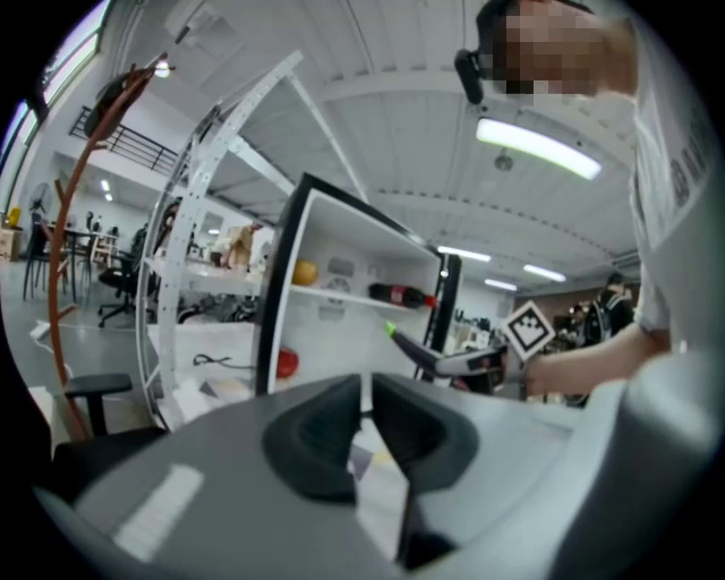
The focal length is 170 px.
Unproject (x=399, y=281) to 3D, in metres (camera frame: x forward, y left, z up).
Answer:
(0.549, -0.115, 0.028)

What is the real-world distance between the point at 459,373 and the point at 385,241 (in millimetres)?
313

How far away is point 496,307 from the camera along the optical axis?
5308 millimetres

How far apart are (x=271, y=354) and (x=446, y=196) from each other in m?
3.061

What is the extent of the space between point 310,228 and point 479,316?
6.626 metres

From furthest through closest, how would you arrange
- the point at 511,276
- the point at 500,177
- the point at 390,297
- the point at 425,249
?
the point at 511,276
the point at 500,177
the point at 390,297
the point at 425,249

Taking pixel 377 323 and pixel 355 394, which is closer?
pixel 355 394

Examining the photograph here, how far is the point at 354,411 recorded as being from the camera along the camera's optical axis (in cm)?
9.5

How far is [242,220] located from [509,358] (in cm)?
509.1

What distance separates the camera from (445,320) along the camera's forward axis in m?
0.433

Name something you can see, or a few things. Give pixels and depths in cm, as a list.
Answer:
- eggplant [409,347]: 30.6 cm

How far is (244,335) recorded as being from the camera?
80.9cm

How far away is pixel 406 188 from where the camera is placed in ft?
8.187

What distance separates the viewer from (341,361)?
0.549m

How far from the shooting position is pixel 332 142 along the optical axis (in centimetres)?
73.2

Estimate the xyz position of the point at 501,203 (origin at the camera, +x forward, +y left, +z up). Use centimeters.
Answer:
(205.2, -211.9, 134.3)

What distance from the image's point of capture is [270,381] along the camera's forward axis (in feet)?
0.760

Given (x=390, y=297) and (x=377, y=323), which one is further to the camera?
(x=377, y=323)
